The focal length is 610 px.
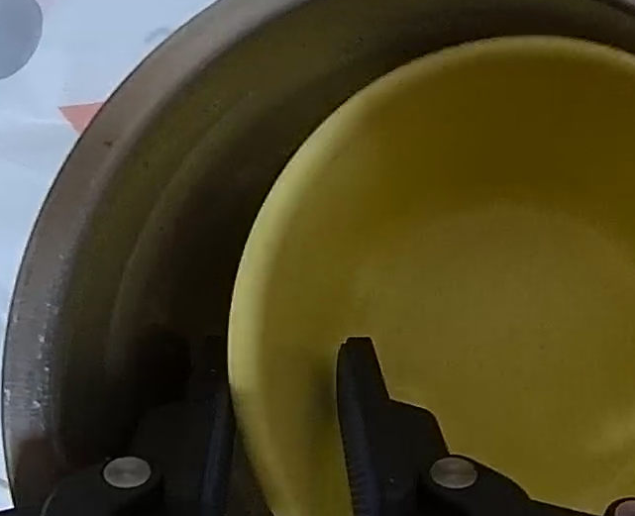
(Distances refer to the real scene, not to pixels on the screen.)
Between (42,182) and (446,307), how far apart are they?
4.06 inches

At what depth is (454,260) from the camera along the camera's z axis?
0.447 ft

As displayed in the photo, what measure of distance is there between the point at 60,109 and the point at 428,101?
0.095 metres

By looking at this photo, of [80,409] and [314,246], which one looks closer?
[80,409]

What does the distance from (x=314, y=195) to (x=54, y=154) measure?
7.7cm

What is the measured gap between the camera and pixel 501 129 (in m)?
0.122

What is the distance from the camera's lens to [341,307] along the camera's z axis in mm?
127

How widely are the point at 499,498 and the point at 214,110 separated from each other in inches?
3.08

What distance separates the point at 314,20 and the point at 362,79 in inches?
0.66

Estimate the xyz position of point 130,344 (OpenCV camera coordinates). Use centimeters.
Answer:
(-3.3, 1.6, 10.2)

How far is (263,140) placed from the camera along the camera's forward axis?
0.114m

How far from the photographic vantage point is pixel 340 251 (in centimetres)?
12.2

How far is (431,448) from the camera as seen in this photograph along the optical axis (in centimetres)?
8.7

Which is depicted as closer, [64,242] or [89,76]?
[64,242]

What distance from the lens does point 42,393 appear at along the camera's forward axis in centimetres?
8.6

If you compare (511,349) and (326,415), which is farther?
(511,349)

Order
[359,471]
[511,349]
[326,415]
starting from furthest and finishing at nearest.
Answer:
[511,349], [326,415], [359,471]

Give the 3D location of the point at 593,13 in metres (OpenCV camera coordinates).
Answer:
(0.058, -0.049, 0.109)

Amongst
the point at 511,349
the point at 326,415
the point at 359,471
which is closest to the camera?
the point at 359,471

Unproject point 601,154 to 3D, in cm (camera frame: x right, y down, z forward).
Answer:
(6.3, -2.1, 12.2)

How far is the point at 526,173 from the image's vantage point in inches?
5.17

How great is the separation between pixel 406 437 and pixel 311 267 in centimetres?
3.9

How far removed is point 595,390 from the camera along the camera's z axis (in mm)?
132
